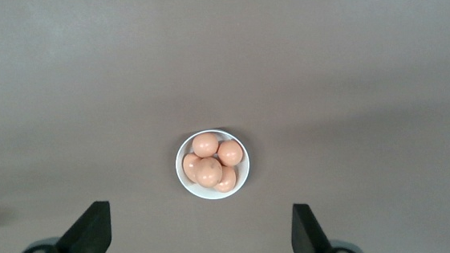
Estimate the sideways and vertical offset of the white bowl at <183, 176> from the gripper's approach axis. Left by 2.1 in, down by 4.4 in.
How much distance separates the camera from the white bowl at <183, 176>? 20.2 in.
